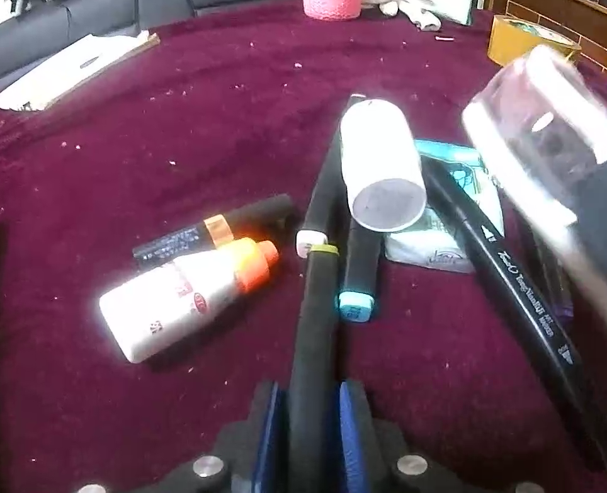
What's the distance from my viewpoint to the maroon table seen at <186, 131>? Roughly is fine.
25 cm.

Which is nearest the camera out of the point at <274, 147> and the teal packet seen at <436, 245>?
The teal packet seen at <436, 245>.

What's the camera's distance to the long black marker seen at <520, 294>? Roughly is fine.
13 cm.

